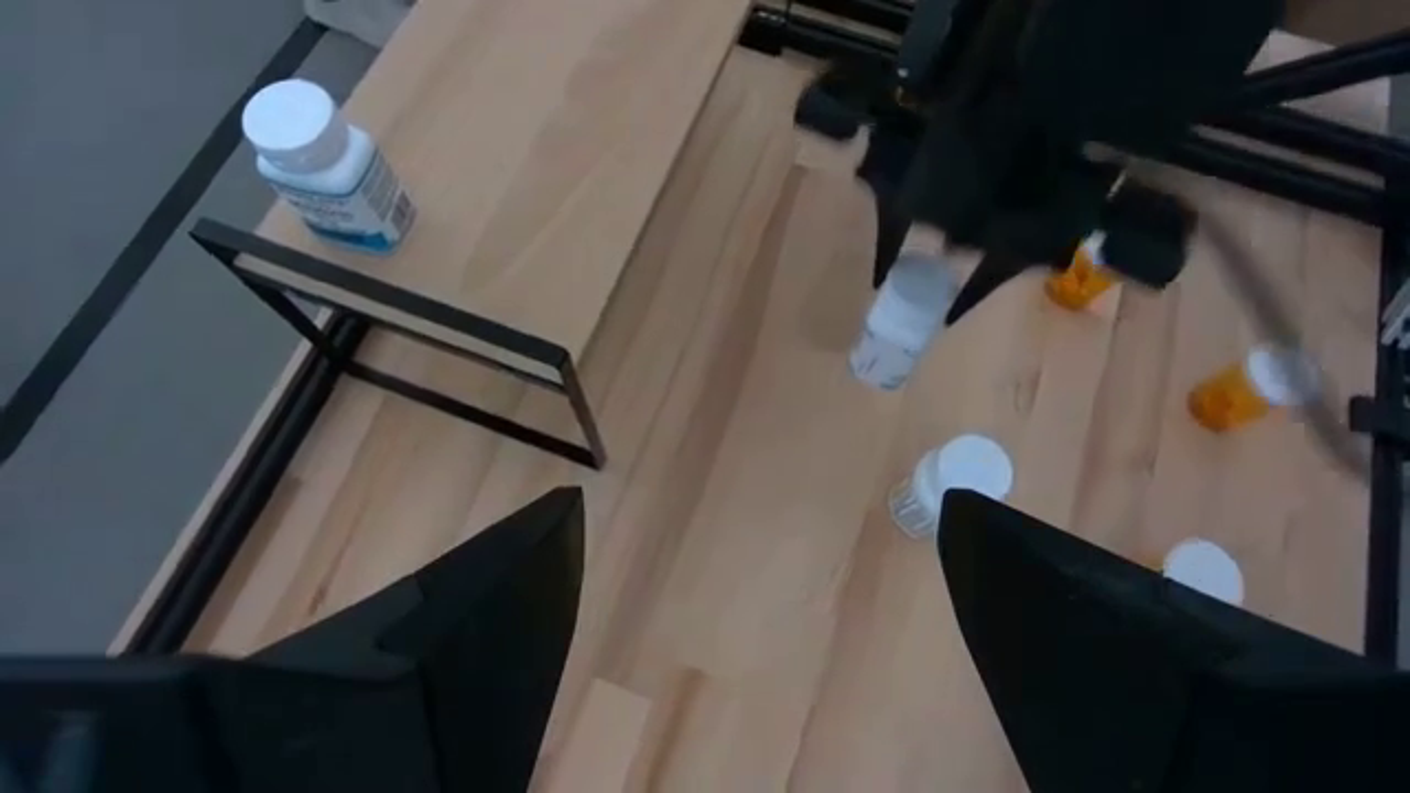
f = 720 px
Query: Find the distance between the white bottle at [324, 168] and the camera. Tell me briefly.
Result: The depth is 323 mm.
Query: Ignore everything else; how wide is the cap at [291, 120]? Tell me briefly.
Result: Just about 39 mm.
